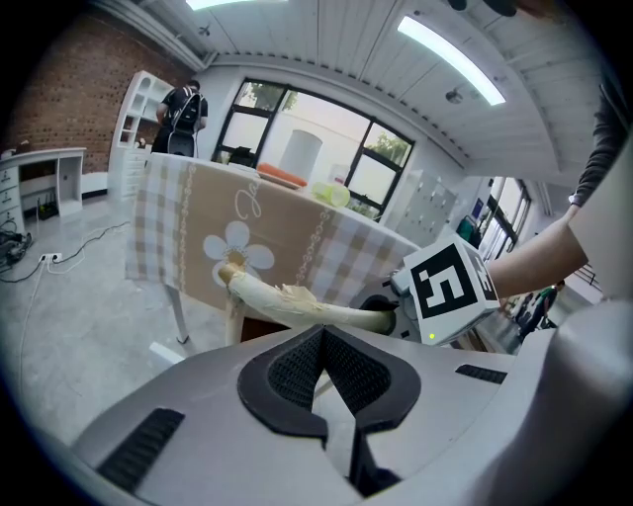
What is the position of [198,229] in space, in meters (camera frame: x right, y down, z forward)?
(-0.288, -0.052, 0.295)

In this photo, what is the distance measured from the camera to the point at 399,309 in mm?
164

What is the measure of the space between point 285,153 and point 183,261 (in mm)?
512

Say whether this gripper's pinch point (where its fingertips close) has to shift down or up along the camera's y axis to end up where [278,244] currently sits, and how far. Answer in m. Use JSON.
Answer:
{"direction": "up", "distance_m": 0.069}

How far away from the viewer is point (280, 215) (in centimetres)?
29.8

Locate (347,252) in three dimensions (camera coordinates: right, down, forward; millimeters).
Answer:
(62, 2, 334)

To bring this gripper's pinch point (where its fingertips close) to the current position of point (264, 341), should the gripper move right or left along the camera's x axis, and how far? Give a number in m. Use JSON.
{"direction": "left", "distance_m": 0.041}

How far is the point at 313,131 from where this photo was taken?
2.250 meters

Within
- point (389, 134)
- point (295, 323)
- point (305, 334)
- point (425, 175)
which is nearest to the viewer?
point (305, 334)

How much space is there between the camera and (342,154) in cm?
241.3

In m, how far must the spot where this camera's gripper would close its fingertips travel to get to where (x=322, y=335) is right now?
0.015

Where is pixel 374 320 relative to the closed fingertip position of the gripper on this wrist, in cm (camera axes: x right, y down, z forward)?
(6.6, 4.2, 7.8)

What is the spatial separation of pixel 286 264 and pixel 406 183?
2.820 m

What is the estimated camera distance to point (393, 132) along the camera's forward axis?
7.256 ft

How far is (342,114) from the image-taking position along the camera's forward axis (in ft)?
6.957

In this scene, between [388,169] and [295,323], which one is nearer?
[295,323]

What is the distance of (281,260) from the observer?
0.334m

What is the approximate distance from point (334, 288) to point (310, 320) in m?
0.209

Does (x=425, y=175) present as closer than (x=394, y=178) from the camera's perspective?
Yes

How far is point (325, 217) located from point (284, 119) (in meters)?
3.023

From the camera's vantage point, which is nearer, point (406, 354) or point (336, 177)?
point (406, 354)

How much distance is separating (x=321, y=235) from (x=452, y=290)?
0.833 ft

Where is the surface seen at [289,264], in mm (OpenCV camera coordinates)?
(-71, 29, 339)

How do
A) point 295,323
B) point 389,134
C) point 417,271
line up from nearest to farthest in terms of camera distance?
1. point 417,271
2. point 295,323
3. point 389,134

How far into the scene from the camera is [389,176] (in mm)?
2555

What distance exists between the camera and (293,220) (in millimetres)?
304

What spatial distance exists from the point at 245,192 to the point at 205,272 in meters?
0.232
